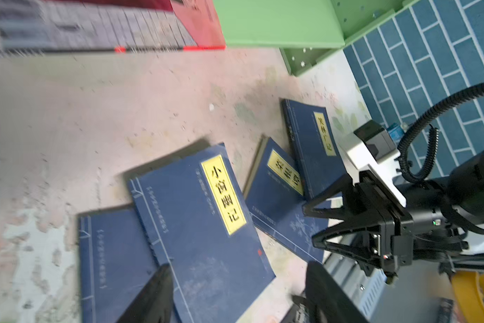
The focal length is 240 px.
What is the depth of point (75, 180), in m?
0.24
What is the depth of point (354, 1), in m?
0.40
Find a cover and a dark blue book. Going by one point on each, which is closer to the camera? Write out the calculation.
Cover: pixel (118, 265), depth ≈ 22.9 cm
Dark blue book: pixel (188, 198), depth ≈ 28.0 cm
Compare the depths: 22.9 < 28.0
Closer to the camera: cover
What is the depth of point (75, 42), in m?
0.14
